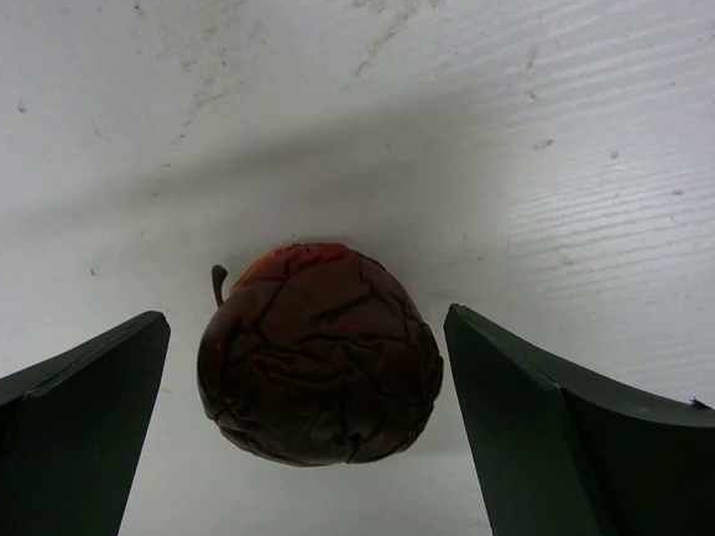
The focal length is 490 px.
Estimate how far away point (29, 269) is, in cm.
19.3
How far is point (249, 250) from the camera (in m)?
0.172
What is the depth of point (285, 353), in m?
0.121
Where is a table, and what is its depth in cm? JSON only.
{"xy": [295, 79], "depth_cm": 14.6}
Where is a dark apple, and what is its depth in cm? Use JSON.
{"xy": [317, 352], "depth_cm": 12.1}
